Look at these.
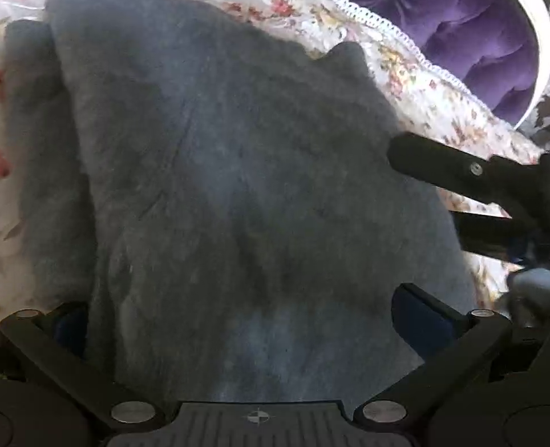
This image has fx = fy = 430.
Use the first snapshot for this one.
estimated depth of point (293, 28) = 12 inches
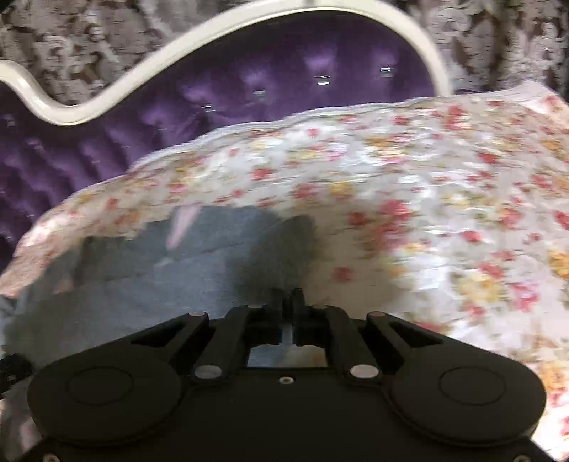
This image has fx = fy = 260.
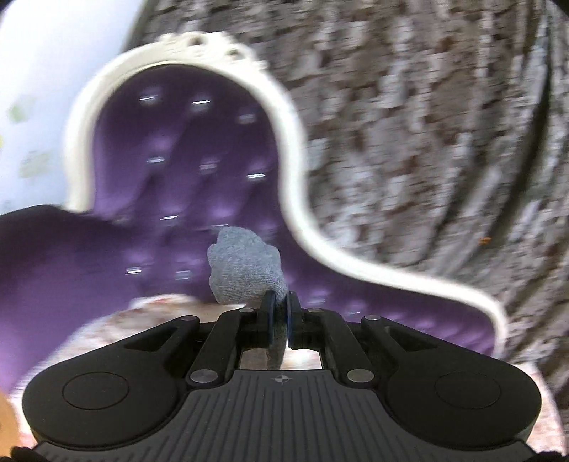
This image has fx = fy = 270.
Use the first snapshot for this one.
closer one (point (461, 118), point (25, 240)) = Point (25, 240)
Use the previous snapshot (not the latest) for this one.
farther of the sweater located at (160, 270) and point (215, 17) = Point (215, 17)
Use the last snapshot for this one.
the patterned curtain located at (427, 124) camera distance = 18 inches
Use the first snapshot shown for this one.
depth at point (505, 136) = 21 inches
